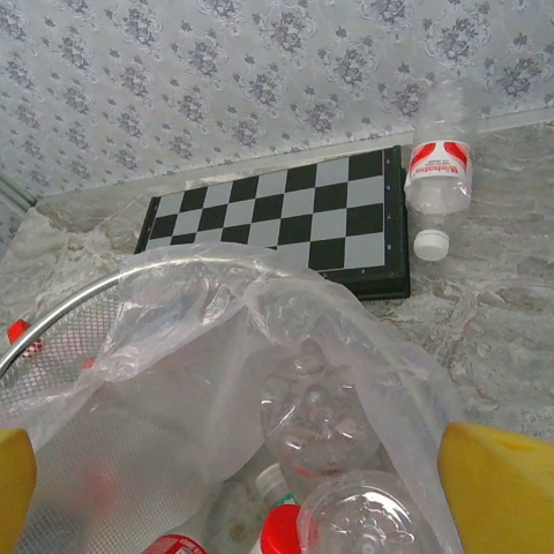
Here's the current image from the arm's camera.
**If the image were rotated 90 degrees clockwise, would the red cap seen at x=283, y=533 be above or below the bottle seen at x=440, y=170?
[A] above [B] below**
[A] above

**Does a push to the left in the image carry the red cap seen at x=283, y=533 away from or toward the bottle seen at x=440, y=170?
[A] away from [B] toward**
[A] away from

